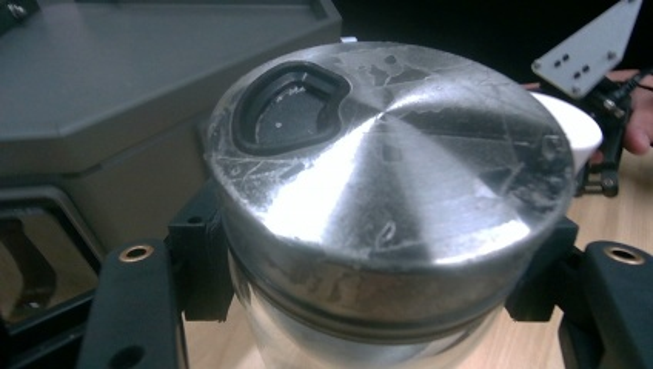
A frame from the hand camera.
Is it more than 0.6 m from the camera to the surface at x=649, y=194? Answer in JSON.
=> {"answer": false}
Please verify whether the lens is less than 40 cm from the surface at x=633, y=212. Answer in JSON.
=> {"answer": true}
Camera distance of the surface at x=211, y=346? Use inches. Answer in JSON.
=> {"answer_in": 7.7}
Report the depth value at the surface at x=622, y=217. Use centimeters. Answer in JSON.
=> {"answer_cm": 27.9}
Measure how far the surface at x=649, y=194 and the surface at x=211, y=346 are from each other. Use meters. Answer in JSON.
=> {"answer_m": 0.385}
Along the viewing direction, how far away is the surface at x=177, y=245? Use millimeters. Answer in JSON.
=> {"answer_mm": 76}
